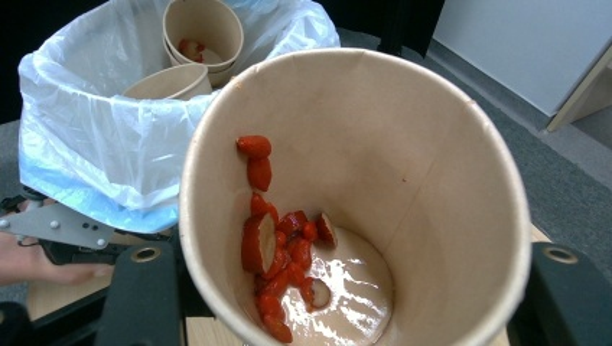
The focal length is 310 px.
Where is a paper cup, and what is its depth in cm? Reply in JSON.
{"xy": [446, 219], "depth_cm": 9.3}
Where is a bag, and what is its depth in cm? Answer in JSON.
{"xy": [104, 140], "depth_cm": 21.5}
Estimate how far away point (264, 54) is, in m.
0.307
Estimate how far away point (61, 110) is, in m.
0.218
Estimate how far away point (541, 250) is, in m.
0.068
